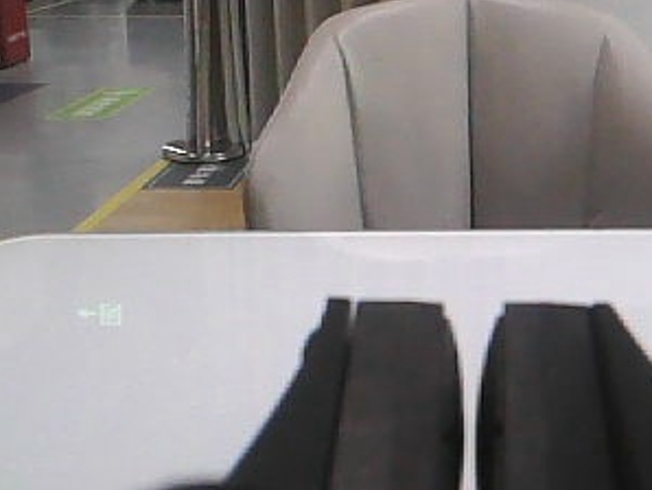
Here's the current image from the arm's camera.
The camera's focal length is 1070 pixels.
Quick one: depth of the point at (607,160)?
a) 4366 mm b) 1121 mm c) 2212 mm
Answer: b) 1121 mm
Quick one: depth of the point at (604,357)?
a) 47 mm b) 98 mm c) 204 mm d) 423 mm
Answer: b) 98 mm
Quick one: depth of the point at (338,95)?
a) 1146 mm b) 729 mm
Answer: a) 1146 mm
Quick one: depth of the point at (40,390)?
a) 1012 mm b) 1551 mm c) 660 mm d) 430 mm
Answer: c) 660 mm
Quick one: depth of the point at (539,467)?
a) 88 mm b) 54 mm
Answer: a) 88 mm
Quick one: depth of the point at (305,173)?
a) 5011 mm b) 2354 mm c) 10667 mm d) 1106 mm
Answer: d) 1106 mm
